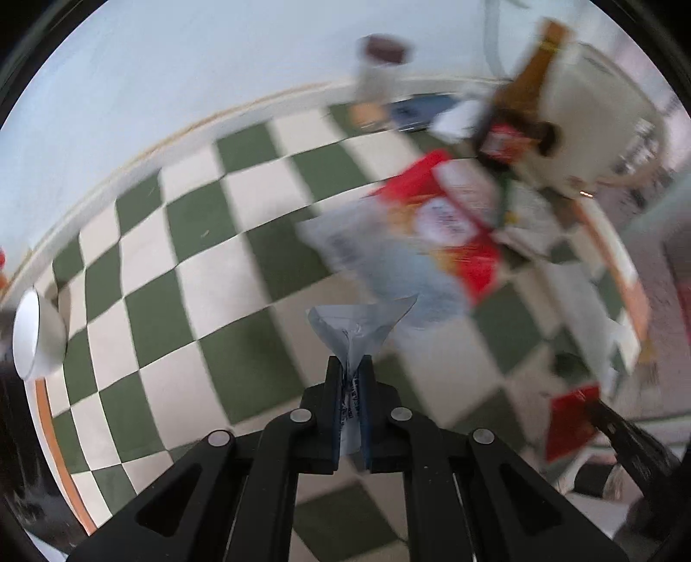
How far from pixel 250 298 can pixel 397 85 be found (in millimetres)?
401

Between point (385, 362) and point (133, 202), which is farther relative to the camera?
point (133, 202)

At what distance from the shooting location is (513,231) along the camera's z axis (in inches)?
10.93

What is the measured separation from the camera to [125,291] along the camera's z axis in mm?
214

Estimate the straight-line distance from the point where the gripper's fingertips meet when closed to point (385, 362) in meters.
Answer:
0.096

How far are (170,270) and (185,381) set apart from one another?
11.4 cm

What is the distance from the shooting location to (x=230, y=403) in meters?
0.195

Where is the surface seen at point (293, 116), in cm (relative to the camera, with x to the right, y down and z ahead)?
(-8.0, -25.5, 31.5)

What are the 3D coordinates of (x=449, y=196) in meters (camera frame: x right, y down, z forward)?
(0.123, -0.118, 0.290)

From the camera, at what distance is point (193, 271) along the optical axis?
231mm

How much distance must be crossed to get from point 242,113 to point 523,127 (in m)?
0.364

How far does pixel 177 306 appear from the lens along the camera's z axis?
218 mm

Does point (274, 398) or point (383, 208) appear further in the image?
point (383, 208)

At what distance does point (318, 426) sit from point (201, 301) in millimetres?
201

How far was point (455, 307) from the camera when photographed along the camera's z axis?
0.797 feet

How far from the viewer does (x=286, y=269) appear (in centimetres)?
24.2

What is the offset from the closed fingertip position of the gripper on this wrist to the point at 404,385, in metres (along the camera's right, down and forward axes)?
(0.047, 0.044, 0.082)

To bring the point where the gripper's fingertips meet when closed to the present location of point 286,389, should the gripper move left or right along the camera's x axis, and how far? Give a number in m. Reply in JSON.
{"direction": "left", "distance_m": 0.052}

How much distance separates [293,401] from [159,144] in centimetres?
34.4

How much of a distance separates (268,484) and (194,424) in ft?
0.646

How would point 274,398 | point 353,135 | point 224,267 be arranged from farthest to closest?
point 353,135 > point 224,267 > point 274,398

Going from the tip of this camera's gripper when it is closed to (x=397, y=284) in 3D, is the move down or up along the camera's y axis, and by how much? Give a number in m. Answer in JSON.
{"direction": "up", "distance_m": 0.043}

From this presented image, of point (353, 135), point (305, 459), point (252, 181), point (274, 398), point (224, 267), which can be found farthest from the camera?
point (353, 135)

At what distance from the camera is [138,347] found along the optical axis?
198 millimetres

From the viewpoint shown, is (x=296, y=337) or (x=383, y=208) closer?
(x=296, y=337)

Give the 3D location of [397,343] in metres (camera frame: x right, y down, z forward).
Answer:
(0.042, 0.043, 0.226)

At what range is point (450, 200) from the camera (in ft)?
0.944
